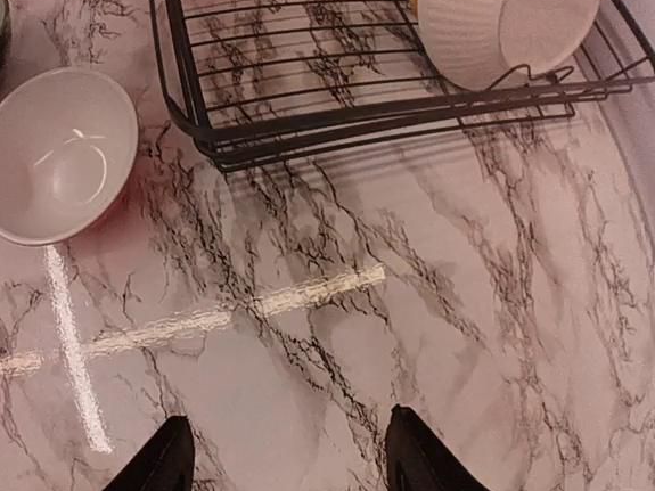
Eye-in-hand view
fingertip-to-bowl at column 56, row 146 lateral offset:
17.0cm to the left
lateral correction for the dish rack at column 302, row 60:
1.5cm to the right
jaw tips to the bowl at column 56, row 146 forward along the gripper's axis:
19.7cm
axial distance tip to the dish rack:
26.5cm
